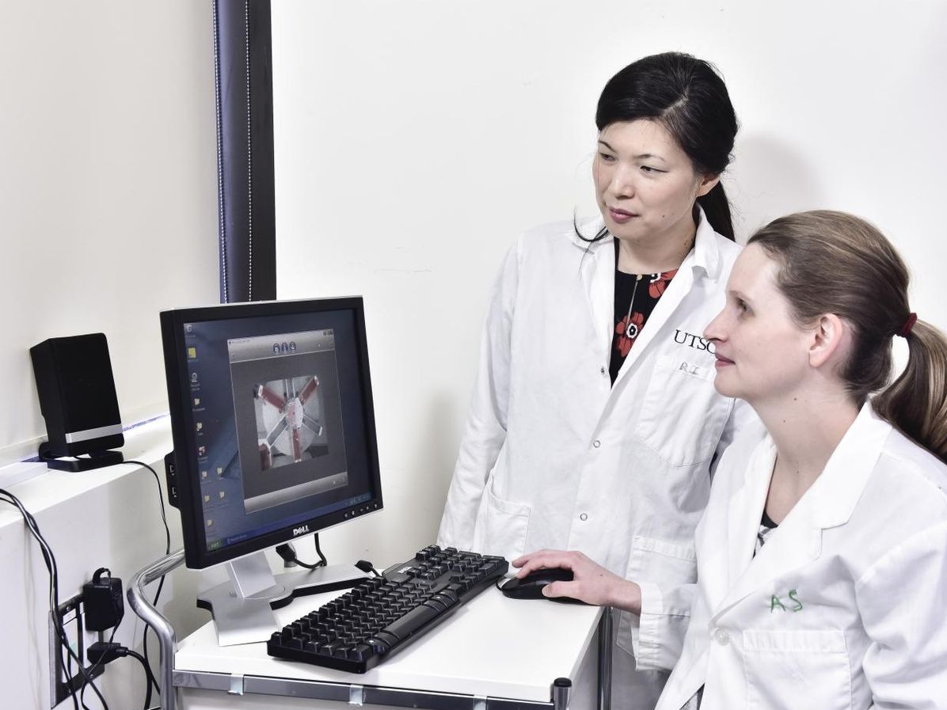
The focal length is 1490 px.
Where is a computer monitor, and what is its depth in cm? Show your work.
Location: (268, 443)
Opposite edges: (252, 639), (278, 304)
Apparent size = √((278 - 252)² + (639 - 304)²) = 336 px
True size ≈ 43.3 cm
Distance = focal length · true size / apparent size = 1490 · 43.3 / 336 = 192.0 cm
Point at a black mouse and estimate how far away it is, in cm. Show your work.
Location: (536, 584)
Opposite edges: (501, 590), (573, 579)
Apparent size = √((573 - 501)² + (590 - 579)²) = 73 px
True size ≈ 9.9 cm
Distance = focal length · true size / apparent size = 1490 · 9.9 / 73 = 202.1 cm
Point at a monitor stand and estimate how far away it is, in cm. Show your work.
Location: (266, 597)
Opposite edges: (202, 608), (357, 567)
Apparent size = √((357 - 202)² + (608 - 567)²) = 160 px
True size ≈ 20.9 cm
Distance = focal length · true size / apparent size = 1490 · 20.9 / 160 = 194.6 cm
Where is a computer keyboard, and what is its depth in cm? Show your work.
Location: (388, 609)
Opposite edges: (272, 656), (503, 559)
Apparent size = √((503 - 272)² + (656 - 559)²) = 251 px
True size ≈ 31.5 cm
Distance = focal length · true size / apparent size = 1490 · 31.5 / 251 = 187.0 cm
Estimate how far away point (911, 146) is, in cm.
240.8
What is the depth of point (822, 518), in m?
1.80
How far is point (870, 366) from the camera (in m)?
1.84
